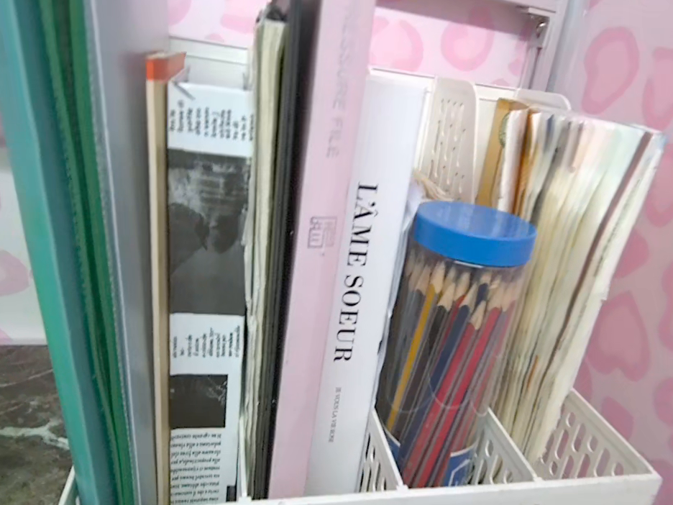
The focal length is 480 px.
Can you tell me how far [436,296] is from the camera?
25.9 cm

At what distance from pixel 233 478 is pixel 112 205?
0.587 ft

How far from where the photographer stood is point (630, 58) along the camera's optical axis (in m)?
0.439

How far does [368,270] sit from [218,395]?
106mm

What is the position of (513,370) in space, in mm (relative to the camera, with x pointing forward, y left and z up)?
(334, -124, -78)

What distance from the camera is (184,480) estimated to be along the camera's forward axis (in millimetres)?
282

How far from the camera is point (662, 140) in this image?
0.291 meters

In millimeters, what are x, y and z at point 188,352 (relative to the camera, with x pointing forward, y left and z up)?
(255, 78, -50)

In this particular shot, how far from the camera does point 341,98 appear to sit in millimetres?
183

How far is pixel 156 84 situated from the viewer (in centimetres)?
20.3

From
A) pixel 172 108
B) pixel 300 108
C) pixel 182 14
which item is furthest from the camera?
pixel 182 14

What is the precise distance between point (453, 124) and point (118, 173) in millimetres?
281

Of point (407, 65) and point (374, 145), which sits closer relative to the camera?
point (374, 145)

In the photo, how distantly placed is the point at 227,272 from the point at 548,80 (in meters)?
0.427

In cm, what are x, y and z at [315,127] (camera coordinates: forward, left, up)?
(18.3, 0.8, 4.3)

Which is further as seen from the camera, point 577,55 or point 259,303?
point 577,55

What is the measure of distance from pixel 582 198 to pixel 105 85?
0.258m

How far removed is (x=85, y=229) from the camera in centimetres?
18.1

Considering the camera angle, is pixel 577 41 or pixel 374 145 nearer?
pixel 374 145

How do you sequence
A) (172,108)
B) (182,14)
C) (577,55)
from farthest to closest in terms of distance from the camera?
(577,55)
(182,14)
(172,108)

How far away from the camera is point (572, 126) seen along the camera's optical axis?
10.93 inches

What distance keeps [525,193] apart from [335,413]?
0.172 m

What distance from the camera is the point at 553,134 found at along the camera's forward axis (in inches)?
11.05
